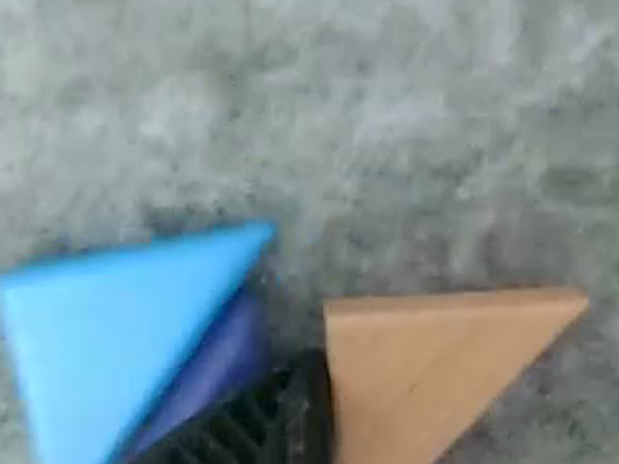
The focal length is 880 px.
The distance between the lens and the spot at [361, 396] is five inches.
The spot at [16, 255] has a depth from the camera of five inches.
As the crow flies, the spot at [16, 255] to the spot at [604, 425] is three inches.
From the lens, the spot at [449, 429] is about five inches away.
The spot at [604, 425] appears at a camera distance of five inches.
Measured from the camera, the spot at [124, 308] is four inches away.
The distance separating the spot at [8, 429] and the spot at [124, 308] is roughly one inch.
